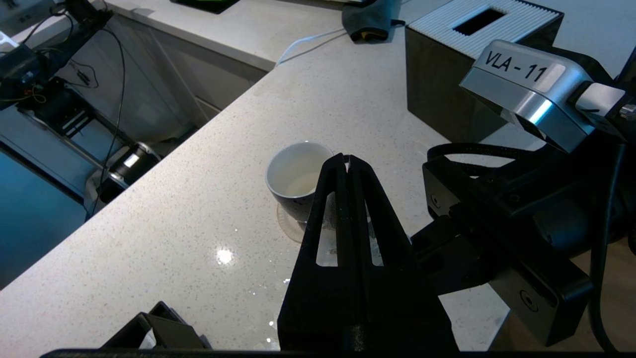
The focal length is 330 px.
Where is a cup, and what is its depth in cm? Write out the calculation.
Position in the image: (294, 167)
Edges: (282, 207), (308, 141)
Apparent span = sqrt((308 - 282)**2 + (207 - 141)**2) = 71 px
Actual span ~ 9.4 cm
Distance = focal length * actual span / apparent span = 330 * 9.4 / 71 = 43.7 cm
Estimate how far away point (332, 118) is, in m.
0.588
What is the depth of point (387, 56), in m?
0.657
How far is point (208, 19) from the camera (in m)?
0.933
